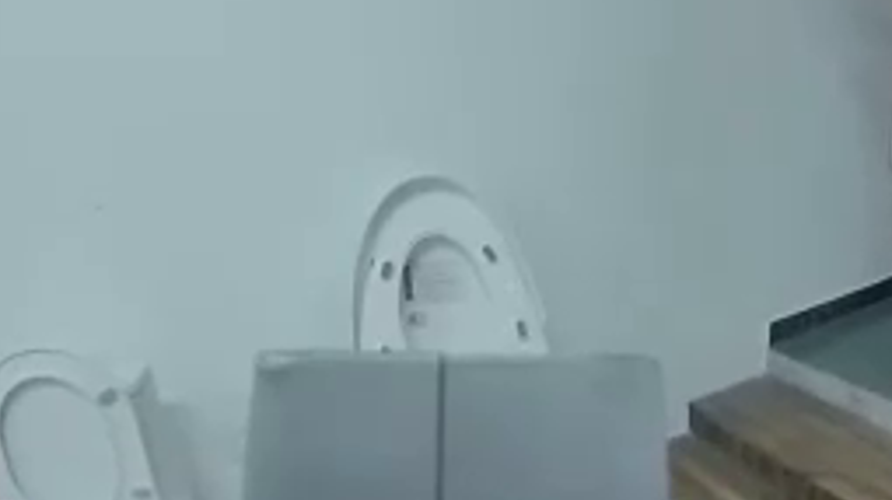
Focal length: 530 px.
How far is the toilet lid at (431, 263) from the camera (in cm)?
113.9
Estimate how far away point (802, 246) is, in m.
1.700
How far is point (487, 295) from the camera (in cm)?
115.0
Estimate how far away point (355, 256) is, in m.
1.076
